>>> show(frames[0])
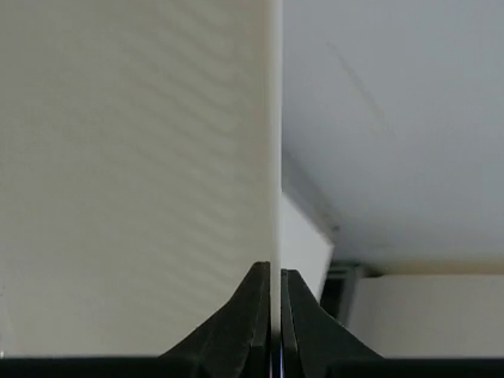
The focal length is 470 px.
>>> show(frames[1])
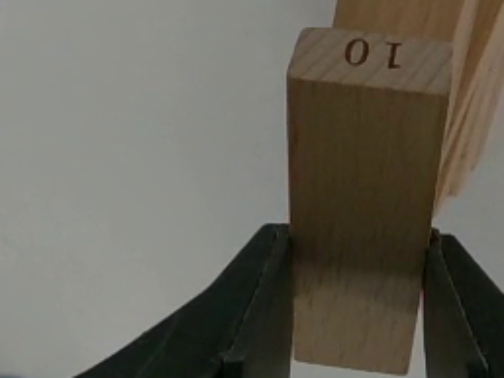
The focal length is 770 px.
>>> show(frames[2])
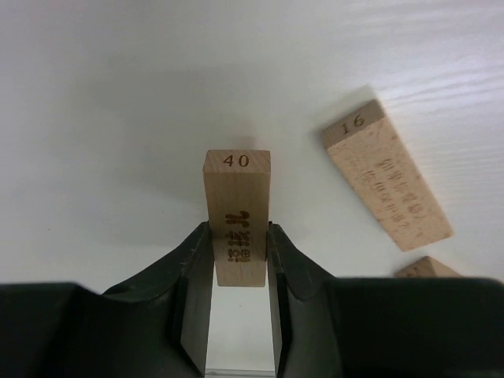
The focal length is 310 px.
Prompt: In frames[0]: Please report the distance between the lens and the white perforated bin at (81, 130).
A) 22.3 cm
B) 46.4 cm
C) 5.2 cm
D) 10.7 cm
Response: A) 22.3 cm

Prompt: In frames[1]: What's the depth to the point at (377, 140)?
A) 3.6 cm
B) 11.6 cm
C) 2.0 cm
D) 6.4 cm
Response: B) 11.6 cm

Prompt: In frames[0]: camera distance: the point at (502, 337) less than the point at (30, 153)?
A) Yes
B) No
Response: B) No

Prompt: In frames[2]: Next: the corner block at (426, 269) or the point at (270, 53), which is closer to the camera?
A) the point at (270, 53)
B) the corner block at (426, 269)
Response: A) the point at (270, 53)

